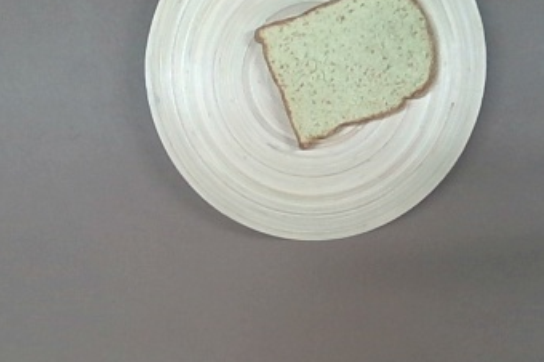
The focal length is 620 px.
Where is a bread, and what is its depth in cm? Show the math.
Pixel: (346, 61)
Edge pixels: (279, 89), (430, 27)
Span in the image = √((430 - 279)² + (89 - 27)²) = 163 px
True span ≈ 14.3 cm
Depth = focal length · true span / span in the image = 620 · 14.3 / 163 = 54.4 cm
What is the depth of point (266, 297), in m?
0.636
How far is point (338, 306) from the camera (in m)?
0.634
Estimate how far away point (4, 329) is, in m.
0.655
